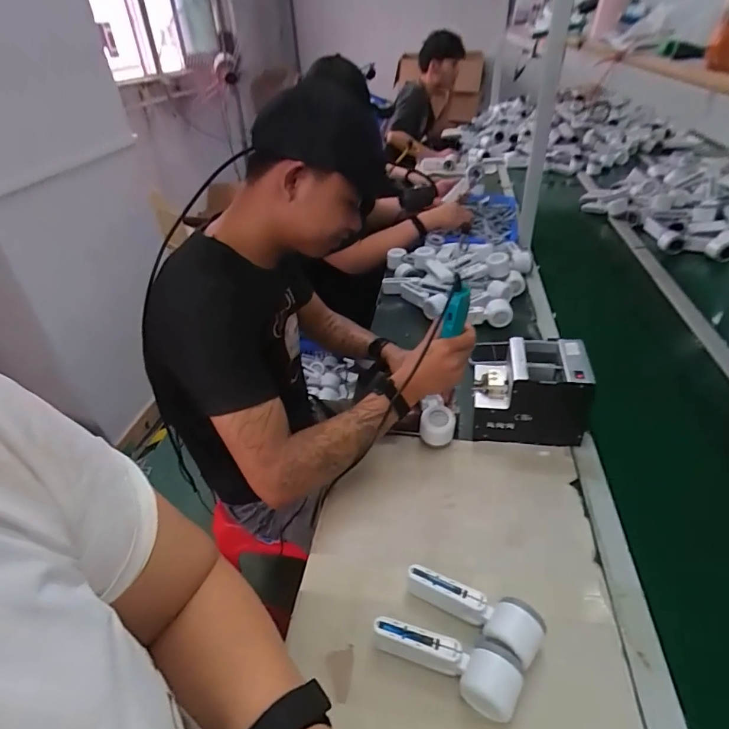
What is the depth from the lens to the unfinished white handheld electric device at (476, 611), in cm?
57.1
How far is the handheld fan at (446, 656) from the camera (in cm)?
52.8
